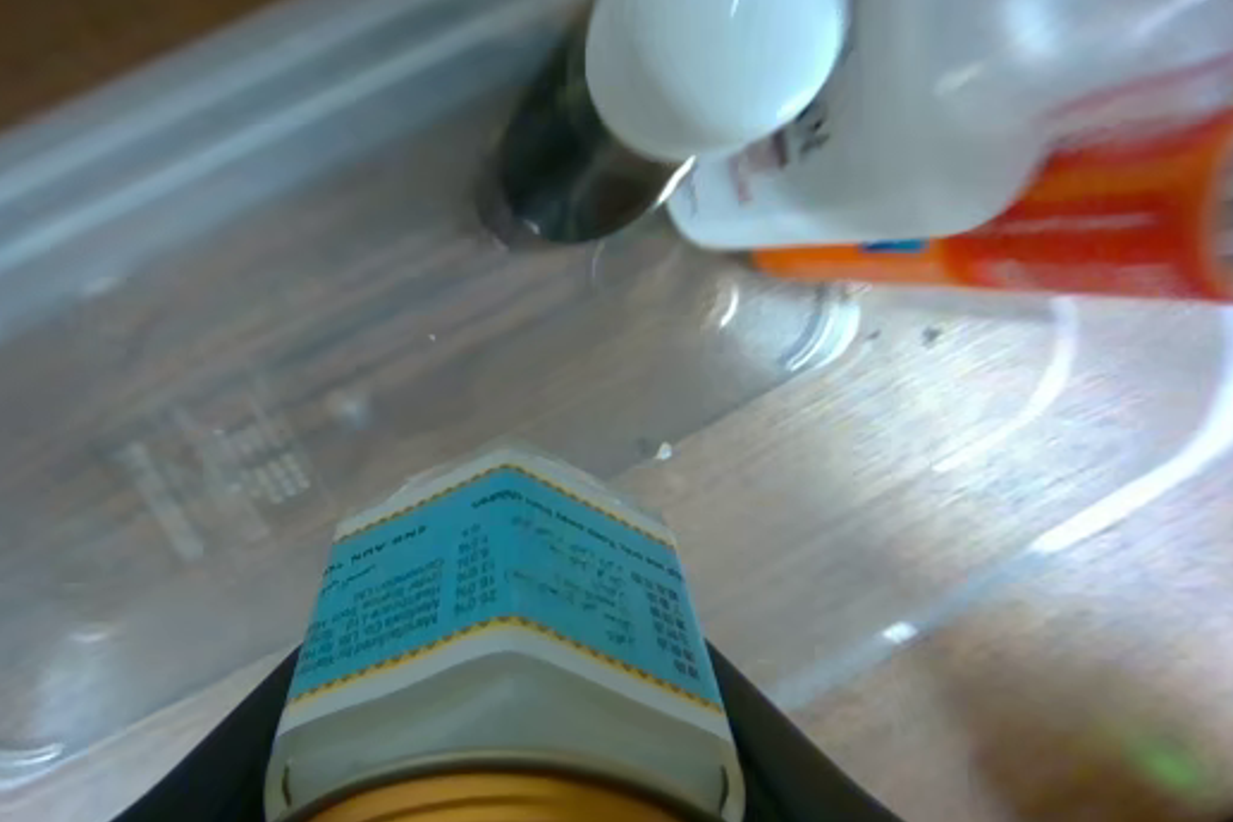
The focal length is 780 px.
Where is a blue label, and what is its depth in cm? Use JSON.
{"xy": [500, 555], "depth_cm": 7.4}
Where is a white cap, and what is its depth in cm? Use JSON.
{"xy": [713, 41], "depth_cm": 9.9}
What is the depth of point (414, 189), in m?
0.205
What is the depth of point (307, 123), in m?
0.198
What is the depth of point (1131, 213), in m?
0.121
